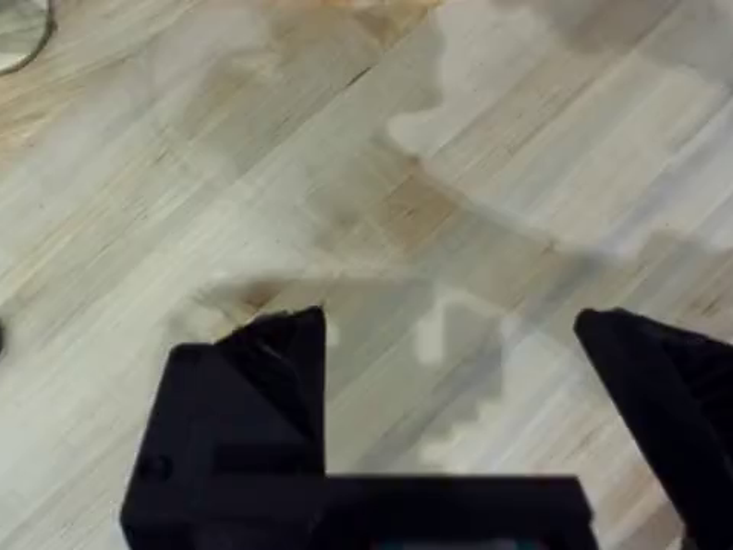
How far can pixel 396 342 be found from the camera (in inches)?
17.55

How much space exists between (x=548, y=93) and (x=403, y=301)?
216 mm

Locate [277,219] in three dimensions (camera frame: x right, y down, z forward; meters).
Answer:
(-0.073, -0.045, 0.446)

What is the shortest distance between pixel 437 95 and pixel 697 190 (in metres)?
0.231

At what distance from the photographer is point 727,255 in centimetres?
48.4

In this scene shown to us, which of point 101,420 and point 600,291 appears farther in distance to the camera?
point 600,291

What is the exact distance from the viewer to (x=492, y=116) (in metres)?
0.476

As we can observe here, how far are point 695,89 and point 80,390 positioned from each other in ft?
1.853

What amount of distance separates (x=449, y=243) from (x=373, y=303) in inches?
3.13

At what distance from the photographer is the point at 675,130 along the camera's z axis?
49.2cm

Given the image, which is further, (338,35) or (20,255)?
(338,35)

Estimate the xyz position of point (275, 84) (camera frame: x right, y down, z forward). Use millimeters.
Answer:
(-76, -158, 459)

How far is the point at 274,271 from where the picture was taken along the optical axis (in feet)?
1.448

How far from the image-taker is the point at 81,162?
1.426 ft

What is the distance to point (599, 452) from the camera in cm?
45.3

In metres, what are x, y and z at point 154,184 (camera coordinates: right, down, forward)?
(-0.171, -0.073, 0.439)

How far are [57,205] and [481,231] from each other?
0.343 metres

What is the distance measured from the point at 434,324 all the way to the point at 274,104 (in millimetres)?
223

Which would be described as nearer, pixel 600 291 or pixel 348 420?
pixel 348 420

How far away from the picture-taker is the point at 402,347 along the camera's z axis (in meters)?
0.446

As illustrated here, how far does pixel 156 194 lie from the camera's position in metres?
0.438
